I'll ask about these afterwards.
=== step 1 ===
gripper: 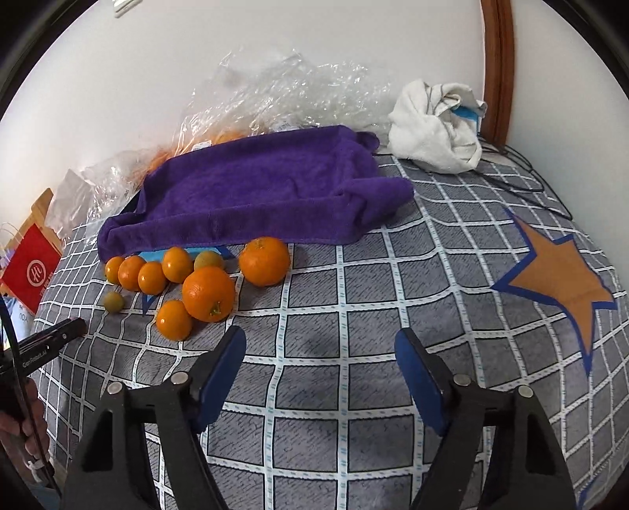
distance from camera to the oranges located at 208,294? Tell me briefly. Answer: Somewhere near 154mm.
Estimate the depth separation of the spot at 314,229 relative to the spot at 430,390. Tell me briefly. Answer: The gap is 136mm.
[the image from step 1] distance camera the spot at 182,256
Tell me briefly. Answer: Depth: 196mm.
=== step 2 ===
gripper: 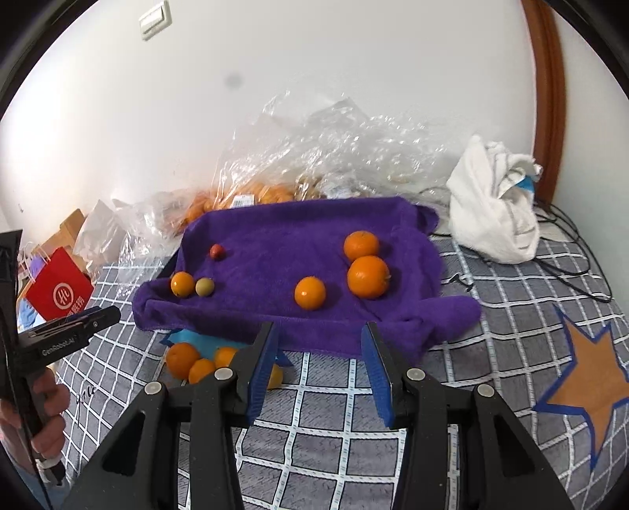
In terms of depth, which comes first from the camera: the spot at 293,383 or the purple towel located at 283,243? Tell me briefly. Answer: The spot at 293,383, by the look of it.
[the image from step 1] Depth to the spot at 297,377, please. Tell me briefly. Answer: The depth is 138mm.
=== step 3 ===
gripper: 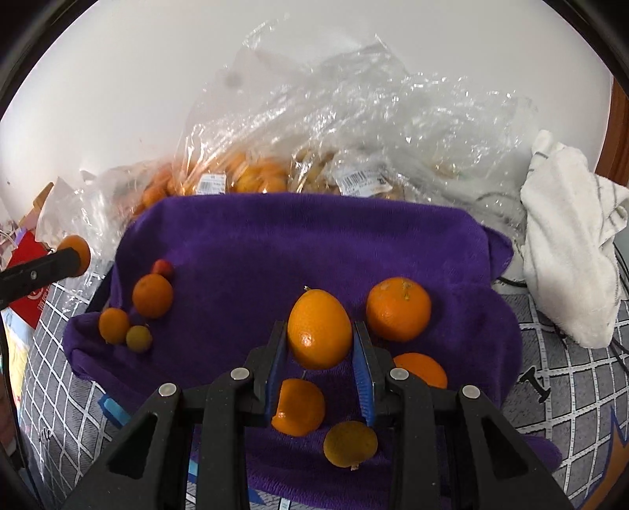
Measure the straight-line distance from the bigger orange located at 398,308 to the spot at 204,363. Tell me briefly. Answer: About 135mm, straight-line.
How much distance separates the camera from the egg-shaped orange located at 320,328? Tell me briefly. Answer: I'd estimate 103mm.
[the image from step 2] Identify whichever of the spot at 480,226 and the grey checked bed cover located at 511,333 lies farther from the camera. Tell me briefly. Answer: I think the spot at 480,226.
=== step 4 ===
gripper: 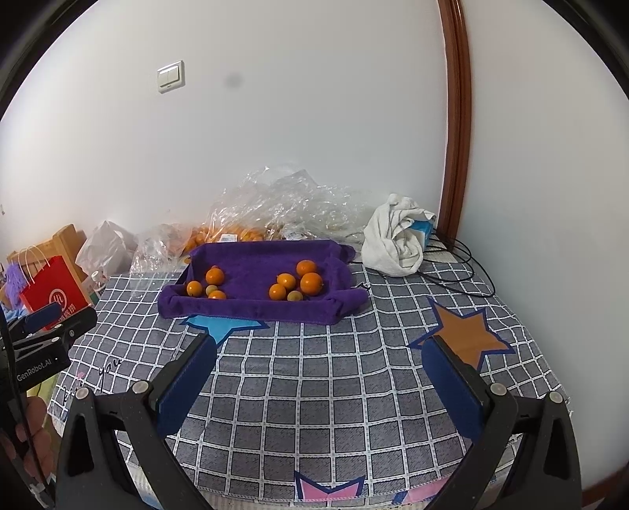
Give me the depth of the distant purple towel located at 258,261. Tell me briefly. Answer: Close to 546mm.
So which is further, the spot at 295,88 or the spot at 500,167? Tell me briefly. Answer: The spot at 295,88 is farther.
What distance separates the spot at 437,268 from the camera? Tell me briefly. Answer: Maybe 512mm.
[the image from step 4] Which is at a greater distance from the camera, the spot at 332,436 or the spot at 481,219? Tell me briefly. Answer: My answer is the spot at 481,219.
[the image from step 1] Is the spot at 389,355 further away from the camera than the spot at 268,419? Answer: Yes
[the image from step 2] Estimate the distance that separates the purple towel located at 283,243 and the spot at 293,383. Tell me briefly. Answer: About 197mm, straight-line.
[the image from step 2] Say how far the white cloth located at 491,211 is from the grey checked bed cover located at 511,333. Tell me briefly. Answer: Approximately 135mm.
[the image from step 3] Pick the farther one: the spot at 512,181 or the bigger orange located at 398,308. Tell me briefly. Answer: Farther: the spot at 512,181
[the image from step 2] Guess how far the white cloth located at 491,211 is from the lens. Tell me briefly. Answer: Looks like 218mm.
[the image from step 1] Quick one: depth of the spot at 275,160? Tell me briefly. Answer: Its depth is about 330mm.
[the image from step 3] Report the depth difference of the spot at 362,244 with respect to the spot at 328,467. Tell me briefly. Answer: by 100mm
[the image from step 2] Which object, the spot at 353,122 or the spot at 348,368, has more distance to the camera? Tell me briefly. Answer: the spot at 353,122
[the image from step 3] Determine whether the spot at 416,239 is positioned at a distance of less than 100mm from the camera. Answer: No
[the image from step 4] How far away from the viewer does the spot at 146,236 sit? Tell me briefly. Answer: About 540mm.
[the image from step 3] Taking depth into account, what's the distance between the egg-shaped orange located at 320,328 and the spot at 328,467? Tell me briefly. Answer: It comes to 83mm.
